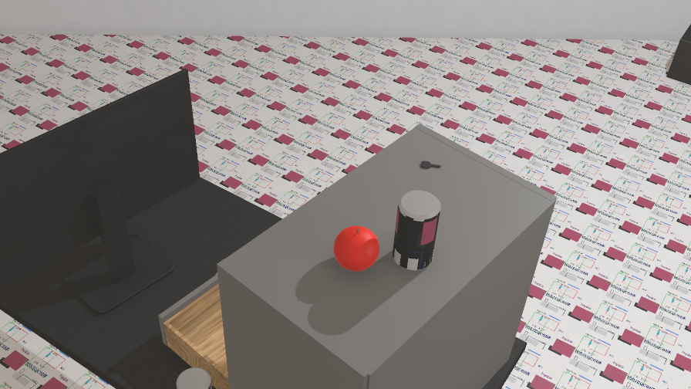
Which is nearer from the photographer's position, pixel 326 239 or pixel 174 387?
pixel 326 239

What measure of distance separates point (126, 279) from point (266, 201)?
1174 mm

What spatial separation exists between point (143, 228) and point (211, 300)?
1.202 feet

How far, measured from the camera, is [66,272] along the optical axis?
183.7 cm

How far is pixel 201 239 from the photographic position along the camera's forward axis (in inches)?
76.79

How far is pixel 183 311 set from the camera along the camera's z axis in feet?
5.433

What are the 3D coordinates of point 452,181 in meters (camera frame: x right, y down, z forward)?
(0.196, -0.023, 1.425)

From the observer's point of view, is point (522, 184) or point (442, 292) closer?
point (442, 292)

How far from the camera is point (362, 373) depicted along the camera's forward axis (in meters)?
1.102

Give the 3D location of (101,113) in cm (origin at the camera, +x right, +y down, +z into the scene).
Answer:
(-49.5, -16.3, 157.1)

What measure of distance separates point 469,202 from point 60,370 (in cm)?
155.6

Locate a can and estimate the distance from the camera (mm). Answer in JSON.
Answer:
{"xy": [416, 229], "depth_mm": 1190}

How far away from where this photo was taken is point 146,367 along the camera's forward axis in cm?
165.8

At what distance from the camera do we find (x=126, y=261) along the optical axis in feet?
5.918

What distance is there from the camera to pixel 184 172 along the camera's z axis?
1.842 meters

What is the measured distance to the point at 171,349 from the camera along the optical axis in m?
1.675

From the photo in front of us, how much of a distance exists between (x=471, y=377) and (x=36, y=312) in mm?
980

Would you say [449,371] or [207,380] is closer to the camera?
[449,371]
